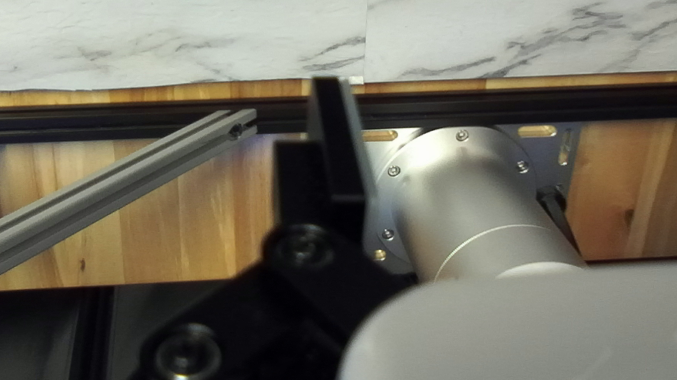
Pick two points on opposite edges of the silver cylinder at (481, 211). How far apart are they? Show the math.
True size ≈ 9.0 cm
Edge pixels: (408, 251), (528, 186)
Apparent size = sqrt((528 - 408)^2 + (251 - 186)^2) = 136 px
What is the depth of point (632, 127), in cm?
58.2
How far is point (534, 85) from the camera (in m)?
0.563
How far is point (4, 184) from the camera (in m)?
0.572
